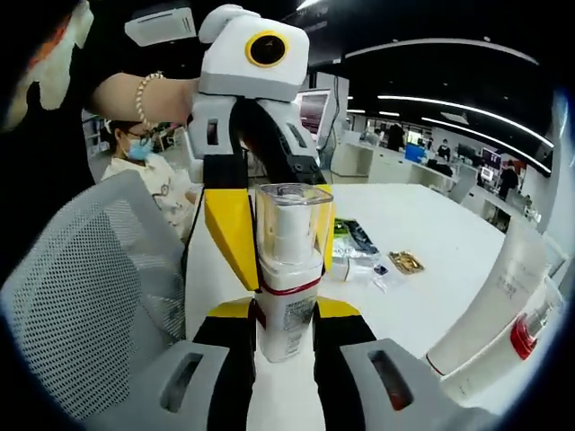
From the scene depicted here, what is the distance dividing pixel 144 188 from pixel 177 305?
18.3 centimetres

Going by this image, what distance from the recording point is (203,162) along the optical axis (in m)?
0.09

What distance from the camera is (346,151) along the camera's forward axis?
3.44 m

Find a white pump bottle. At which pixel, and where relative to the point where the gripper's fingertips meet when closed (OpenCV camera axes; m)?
(289,269), offset (-0.009, -0.033, -0.051)

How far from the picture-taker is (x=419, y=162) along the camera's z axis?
206.9 centimetres

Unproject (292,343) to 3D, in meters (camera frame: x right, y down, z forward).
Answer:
(0.005, 0.080, 0.100)

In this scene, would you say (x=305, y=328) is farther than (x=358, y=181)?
No

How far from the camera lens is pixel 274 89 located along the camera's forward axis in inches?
4.63

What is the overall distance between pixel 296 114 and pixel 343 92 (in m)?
5.17

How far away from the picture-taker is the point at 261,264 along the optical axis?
8.2cm

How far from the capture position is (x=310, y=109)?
676 mm

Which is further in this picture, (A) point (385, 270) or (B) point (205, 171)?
(A) point (385, 270)

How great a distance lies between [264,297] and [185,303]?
18.6 cm

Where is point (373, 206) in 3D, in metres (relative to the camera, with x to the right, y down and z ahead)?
(0.273, -0.032, 0.542)

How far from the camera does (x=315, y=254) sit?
0.269 feet

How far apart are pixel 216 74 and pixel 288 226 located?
109 millimetres

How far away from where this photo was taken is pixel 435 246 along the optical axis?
351 millimetres

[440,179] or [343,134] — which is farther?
[343,134]
